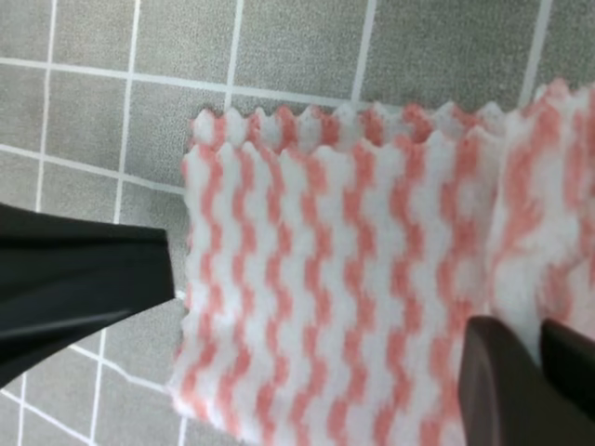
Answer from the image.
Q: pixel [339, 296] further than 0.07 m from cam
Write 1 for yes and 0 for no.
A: 1
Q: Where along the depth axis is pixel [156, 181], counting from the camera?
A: Depth: 20.9 cm.
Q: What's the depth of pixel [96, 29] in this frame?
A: Somewhere near 21.9 cm.
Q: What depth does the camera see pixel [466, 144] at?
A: Depth: 14.9 cm.
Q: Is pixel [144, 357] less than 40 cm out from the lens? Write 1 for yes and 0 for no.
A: 1
